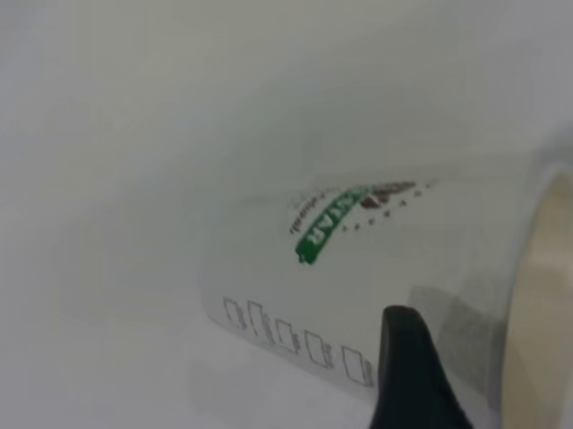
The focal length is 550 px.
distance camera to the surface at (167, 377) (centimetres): 30
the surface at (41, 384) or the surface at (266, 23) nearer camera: surface at (266, 23)
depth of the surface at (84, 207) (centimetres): 33
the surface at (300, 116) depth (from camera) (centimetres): 26
